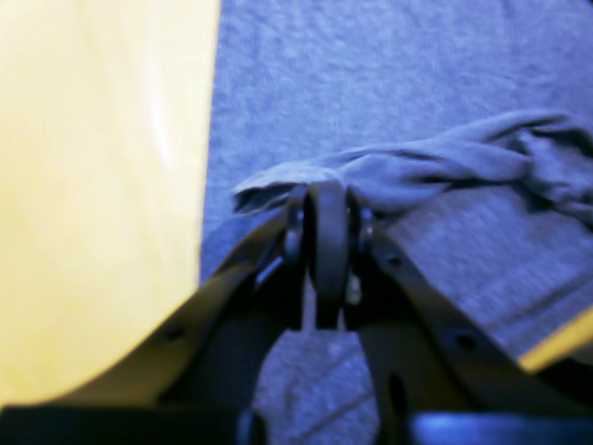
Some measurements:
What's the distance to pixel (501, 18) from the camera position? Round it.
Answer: 0.32 meters
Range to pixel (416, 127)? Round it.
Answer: 0.28 meters
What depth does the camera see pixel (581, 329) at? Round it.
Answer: 0.29 meters
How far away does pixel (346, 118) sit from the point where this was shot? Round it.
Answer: 0.26 meters
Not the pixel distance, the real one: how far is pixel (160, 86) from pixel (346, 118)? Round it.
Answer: 0.13 meters
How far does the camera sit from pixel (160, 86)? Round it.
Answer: 0.24 meters
